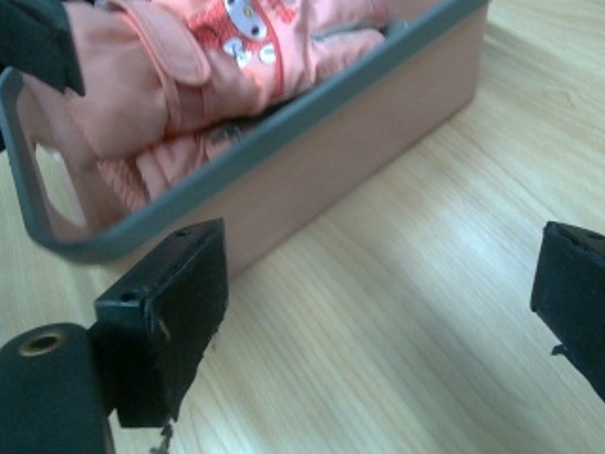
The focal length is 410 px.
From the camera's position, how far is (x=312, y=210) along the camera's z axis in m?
0.246

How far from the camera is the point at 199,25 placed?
202 millimetres

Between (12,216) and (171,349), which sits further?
(12,216)

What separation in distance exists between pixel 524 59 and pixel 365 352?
0.735 ft

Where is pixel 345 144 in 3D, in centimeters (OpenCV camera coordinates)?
(2.3, -4.4, 21.7)

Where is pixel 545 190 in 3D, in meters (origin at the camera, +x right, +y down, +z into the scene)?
(0.136, -0.021, 0.217)

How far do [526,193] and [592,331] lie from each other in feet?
0.552

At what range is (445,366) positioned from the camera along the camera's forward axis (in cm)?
19.0

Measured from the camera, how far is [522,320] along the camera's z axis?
0.188 metres

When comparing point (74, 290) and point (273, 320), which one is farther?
point (74, 290)

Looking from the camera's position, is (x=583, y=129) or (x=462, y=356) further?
(x=583, y=129)

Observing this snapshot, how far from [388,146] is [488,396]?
0.144 m

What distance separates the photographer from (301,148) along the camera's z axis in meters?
0.199

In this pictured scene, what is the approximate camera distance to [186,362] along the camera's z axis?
0.251 ft

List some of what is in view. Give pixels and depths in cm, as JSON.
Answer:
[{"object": "garment", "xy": [224, 46], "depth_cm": 20.5}]

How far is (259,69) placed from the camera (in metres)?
0.205

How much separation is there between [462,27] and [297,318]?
177 millimetres

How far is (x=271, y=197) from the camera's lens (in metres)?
0.214
